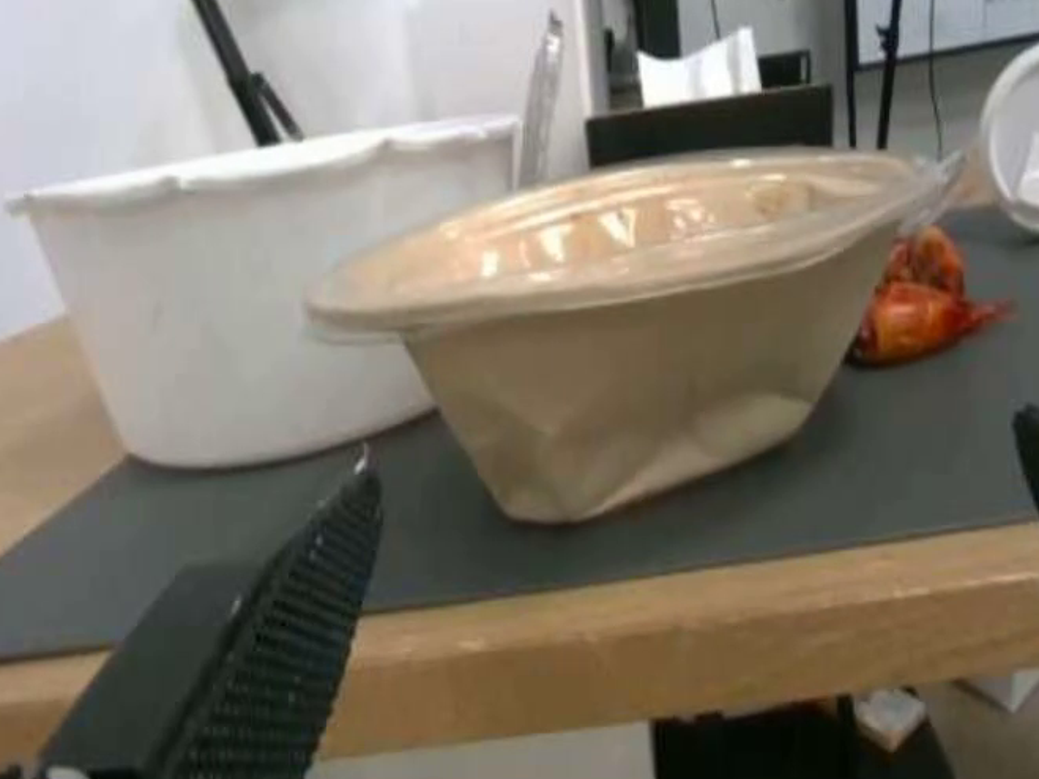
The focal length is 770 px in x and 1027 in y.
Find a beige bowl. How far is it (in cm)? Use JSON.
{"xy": [629, 308], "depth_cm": 19.6}
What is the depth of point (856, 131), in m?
2.596
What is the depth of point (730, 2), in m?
2.542
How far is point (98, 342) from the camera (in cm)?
30.5
